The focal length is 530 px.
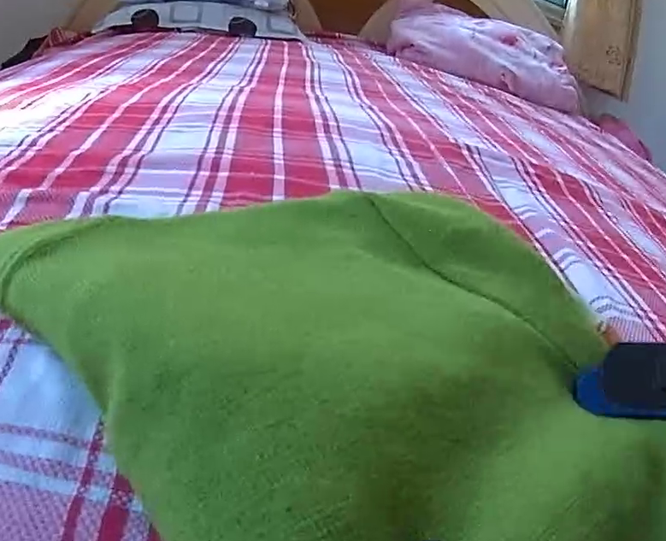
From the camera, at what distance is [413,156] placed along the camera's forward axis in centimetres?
48.3

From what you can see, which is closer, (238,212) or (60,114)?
(238,212)

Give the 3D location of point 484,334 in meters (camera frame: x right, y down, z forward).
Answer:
(0.047, 0.017, 0.156)

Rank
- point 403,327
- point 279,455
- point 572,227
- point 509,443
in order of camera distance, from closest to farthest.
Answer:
point 279,455
point 509,443
point 403,327
point 572,227

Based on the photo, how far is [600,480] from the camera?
0.121 meters

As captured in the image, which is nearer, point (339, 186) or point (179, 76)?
point (339, 186)

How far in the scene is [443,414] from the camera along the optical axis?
123 millimetres

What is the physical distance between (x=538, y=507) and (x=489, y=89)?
1.318m

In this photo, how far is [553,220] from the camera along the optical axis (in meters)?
0.447

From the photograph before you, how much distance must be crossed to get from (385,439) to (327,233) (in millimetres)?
99

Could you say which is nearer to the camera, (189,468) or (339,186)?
(189,468)

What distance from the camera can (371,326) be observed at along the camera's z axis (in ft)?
0.467

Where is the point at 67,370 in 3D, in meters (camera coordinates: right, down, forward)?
(-0.093, 0.033, 0.164)

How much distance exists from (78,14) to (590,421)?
1925 millimetres

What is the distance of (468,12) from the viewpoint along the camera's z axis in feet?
5.365

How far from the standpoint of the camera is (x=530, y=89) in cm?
132.9

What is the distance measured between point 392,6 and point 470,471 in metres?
1.797

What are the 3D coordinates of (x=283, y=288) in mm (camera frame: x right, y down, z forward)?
(-14, 5, 152)

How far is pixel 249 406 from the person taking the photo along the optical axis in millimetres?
109

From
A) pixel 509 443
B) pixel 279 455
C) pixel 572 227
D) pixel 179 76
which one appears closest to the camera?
pixel 279 455

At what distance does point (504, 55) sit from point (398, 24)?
0.324 metres

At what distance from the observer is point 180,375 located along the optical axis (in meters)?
0.115

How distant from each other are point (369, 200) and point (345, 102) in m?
0.472
